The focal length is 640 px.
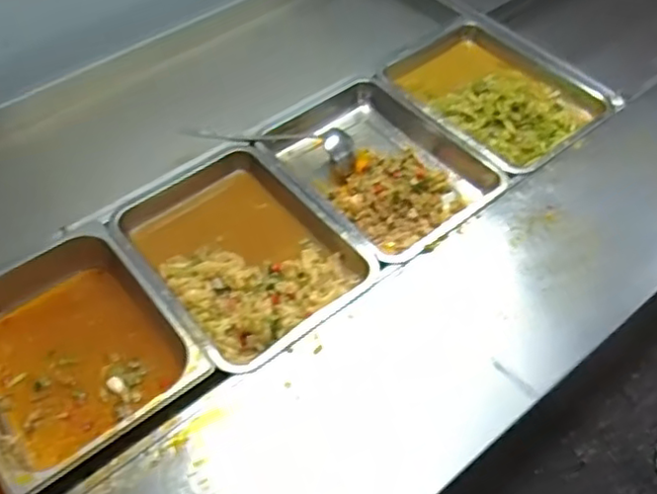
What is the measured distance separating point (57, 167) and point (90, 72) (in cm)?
19.6

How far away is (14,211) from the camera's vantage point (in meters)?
1.20

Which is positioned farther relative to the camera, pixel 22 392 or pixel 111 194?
pixel 111 194

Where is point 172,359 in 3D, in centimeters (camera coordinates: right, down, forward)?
(-21.2, 15.2, 87.4)

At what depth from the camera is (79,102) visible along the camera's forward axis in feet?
4.14

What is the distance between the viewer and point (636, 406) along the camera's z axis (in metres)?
1.50

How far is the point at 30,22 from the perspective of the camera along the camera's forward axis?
1.75m

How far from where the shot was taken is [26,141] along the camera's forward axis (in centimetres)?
121.6

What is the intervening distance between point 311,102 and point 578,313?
1.871 feet

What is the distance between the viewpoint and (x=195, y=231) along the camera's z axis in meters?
0.98

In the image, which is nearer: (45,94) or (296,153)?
(296,153)

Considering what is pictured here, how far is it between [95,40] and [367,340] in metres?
1.47

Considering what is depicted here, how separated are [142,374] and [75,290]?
0.567 feet

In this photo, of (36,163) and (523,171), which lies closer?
(523,171)

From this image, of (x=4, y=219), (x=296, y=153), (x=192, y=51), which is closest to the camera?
(x=296, y=153)

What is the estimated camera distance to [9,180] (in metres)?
1.20

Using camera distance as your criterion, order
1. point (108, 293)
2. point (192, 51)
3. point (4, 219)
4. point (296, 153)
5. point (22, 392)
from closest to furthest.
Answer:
point (22, 392) < point (108, 293) < point (296, 153) < point (4, 219) < point (192, 51)

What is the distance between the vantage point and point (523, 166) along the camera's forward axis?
3.196ft

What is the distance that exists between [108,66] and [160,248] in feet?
1.65

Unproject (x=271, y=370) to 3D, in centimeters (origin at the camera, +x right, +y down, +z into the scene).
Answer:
(-7.0, 15.2, 78.6)

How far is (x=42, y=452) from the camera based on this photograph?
2.565 ft

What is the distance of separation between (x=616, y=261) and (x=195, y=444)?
1.959ft

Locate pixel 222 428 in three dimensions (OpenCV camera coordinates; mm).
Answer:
(-122, 209, 740)
